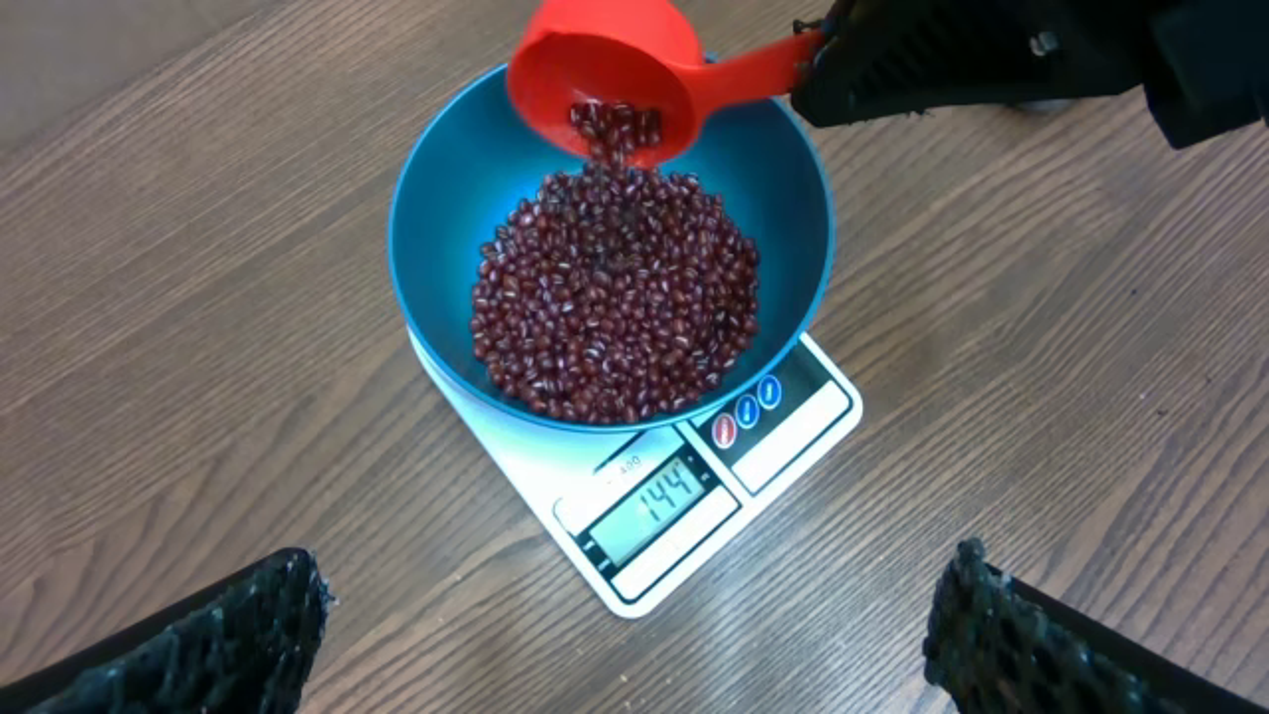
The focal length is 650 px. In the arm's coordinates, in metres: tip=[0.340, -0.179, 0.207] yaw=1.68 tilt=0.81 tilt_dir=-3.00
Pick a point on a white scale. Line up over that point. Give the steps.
White scale: pixel (641, 498)
Spot straight below the gripper: (646, 593)
Error right in the image ≈ -0.003 m
Error up in the image ≈ 0.041 m
Image right, in the arm's axes = (cos(yaw), sin(yaw)) = (cos(1.68), sin(1.68)) = (-0.109, 0.994)
Image up, in the arm's axes = (-sin(yaw), cos(yaw)) = (-0.994, -0.109)
Move = error right · image right + error up · image up = -0.003 · (-0.109, 0.994) + 0.041 · (-0.994, -0.109) = (-0.040, -0.007) m
New position = tip + move = (0.340, -0.179) + (-0.040, -0.007) = (0.300, -0.186) m
Length of the move = √((-0.040)² + (-0.007)²) = 0.041 m
Lined up already (within 0.02 m)? 0.041 ≥ 0.02, so no
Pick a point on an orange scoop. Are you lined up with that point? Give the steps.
Orange scoop: pixel (609, 50)
Spot straight below the gripper: (646, 593)
Error right in the image ≈ -0.010 m
Error up in the image ≈ 0.147 m
Image right, in the arm's axes = (cos(yaw), sin(yaw)) = (cos(1.68), sin(1.68)) = (-0.109, 0.994)
Image up, in the arm's axes = (-sin(yaw), cos(yaw)) = (-0.994, -0.109)
Move = error right · image right + error up · image up = -0.010 · (-0.109, 0.994) + 0.147 · (-0.994, -0.109) = (-0.145, -0.026) m
New position = tip + move = (0.340, -0.179) + (-0.145, -0.026) = (0.195, -0.205) m
Length of the move = √((-0.145)² + (-0.026)²) = 0.147 m
Lined up (within 0.02 m)? 0.147 ≥ 0.02, so no
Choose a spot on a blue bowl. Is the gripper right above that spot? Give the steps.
Blue bowl: pixel (478, 165)
Spot straight below the gripper: (646, 593)
Error right in the image ≈ -0.077 m
Error up in the image ≈ 0.180 m
Image right, in the arm's axes = (cos(yaw), sin(yaw)) = (cos(1.68), sin(1.68)) = (-0.109, 0.994)
Image up, in the arm's axes = (-sin(yaw), cos(yaw)) = (-0.994, -0.109)
Move = error right · image right + error up · image up = -0.077 · (-0.109, 0.994) + 0.180 · (-0.994, -0.109) = (-0.171, -0.096) m
New position = tip + move = (0.340, -0.179) + (-0.171, -0.096) = (0.169, -0.275) m
Length of the move = √((-0.171)² + (-0.096)²) = 0.196 m
Lined up (within 0.02 m)? 0.196 ≥ 0.02, so no
